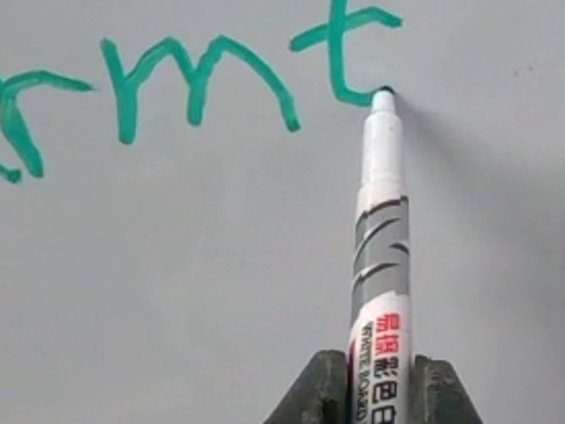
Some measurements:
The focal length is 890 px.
| lens-to-spot at pixel (395, 163) distance | 17cm. |
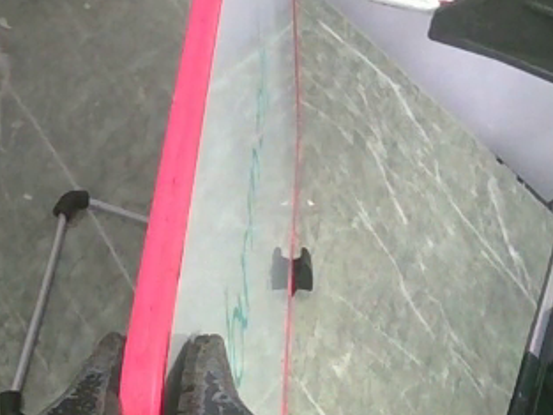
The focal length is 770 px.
| lens-to-spot at pixel (60, 341) distance | 39cm. |
